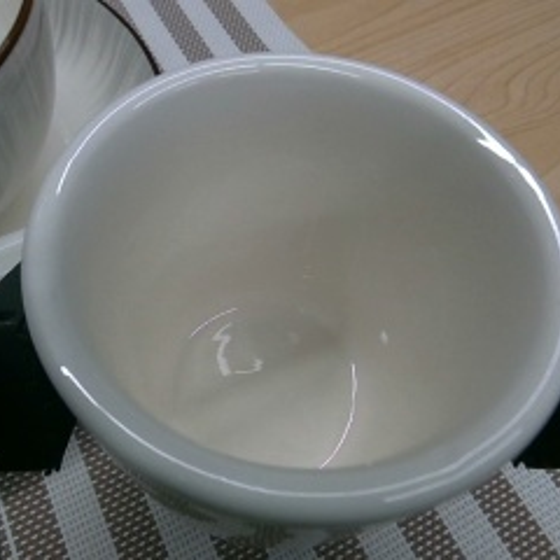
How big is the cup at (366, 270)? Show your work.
True span ~ 7.9 cm
Endpoints: (46, 367), (556, 214)
Span in the image = sqrt((556 - 46)**2 + (367 - 214)**2) = 532 px
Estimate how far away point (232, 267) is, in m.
0.121
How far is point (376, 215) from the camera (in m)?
0.103
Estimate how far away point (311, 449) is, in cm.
11.4
